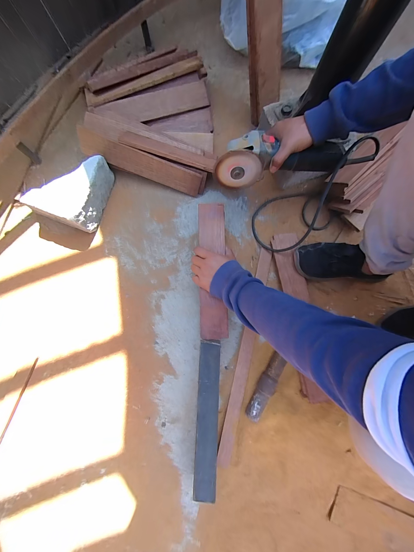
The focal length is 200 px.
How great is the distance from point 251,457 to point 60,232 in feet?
2.584

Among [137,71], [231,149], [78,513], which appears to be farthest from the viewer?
[137,71]

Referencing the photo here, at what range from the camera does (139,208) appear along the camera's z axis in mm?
608

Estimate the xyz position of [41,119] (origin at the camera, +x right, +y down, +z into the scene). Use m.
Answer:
(-0.470, -0.444, 0.574)

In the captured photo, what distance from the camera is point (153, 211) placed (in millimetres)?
604

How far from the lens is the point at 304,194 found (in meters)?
0.606

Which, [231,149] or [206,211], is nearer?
[231,149]

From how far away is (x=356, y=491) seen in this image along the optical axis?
1.502ft

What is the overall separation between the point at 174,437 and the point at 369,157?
787 millimetres

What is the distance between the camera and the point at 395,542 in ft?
1.470

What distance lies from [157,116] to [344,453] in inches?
39.83

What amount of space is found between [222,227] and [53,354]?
0.557 metres

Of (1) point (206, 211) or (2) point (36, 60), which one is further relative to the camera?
(2) point (36, 60)

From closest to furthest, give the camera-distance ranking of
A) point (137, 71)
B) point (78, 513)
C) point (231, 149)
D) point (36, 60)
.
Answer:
point (231, 149)
point (78, 513)
point (137, 71)
point (36, 60)

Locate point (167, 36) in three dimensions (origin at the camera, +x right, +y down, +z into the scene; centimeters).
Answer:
(-14.4, -86.5, 73.1)

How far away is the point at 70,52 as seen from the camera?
72.5cm

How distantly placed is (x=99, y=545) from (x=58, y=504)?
12.9cm

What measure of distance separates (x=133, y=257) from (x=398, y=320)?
0.710 metres

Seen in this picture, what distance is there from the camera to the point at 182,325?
21.37 inches

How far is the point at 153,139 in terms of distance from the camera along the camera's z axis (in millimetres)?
566

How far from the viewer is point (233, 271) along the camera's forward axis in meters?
0.419

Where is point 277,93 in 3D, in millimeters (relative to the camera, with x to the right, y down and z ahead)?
(198, -511, 567)

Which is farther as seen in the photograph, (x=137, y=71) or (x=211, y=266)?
(x=137, y=71)
